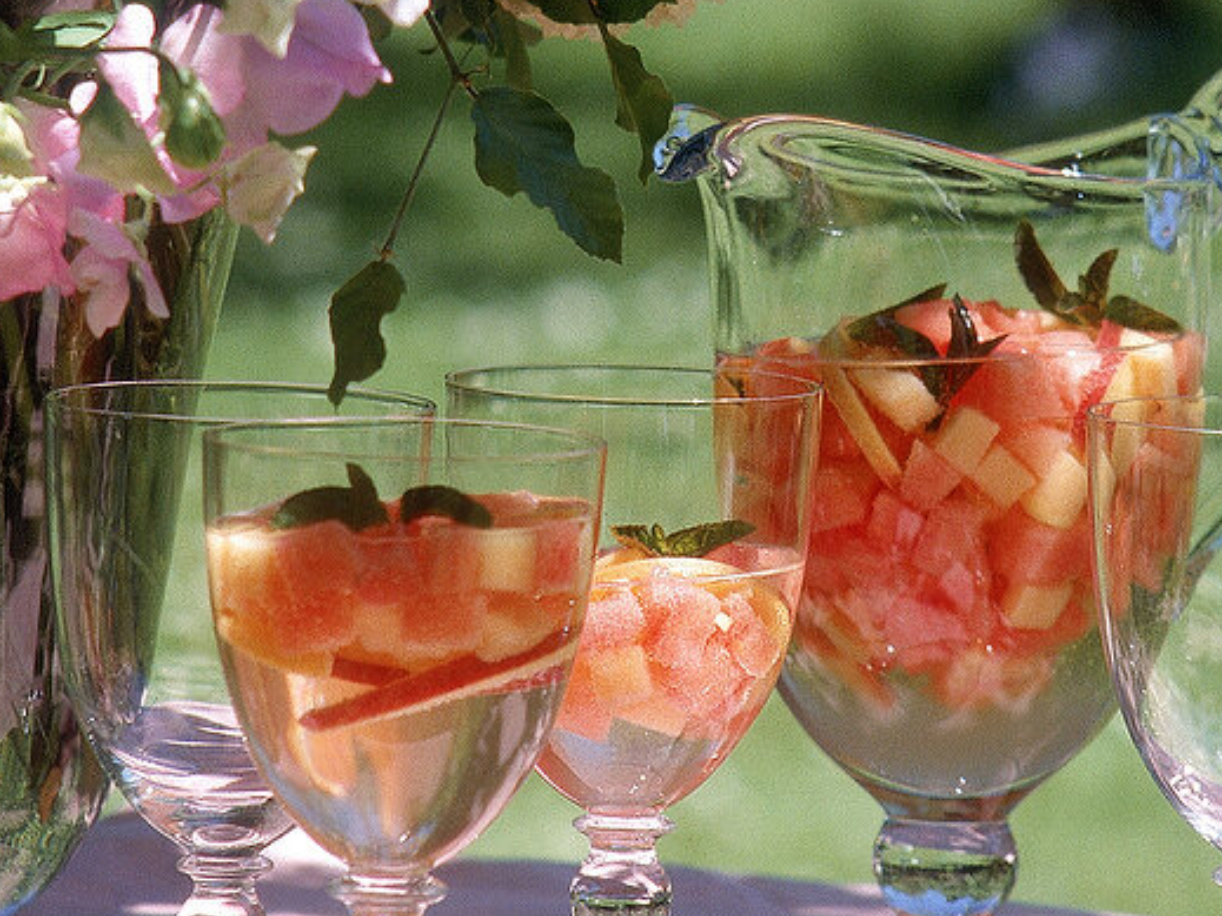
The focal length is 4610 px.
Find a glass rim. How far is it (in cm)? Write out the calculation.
Pixel: (429, 425)
Opposite edges: (201, 434), (606, 443)
Size in pixels = √((606 − 201)² + (443 − 434)²) = 405 px
True size ≈ 8.5 cm
Depth = focal length × true size / size in pixels = 4610 × 8.5 / 405 = 96.8 cm
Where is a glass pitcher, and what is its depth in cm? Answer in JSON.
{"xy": [992, 455], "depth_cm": 114.0}
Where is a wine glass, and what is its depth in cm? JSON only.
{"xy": [394, 719], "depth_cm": 95.5}
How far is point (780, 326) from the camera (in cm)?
117.9
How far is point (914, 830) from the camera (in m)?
1.188
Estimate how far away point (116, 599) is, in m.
1.029
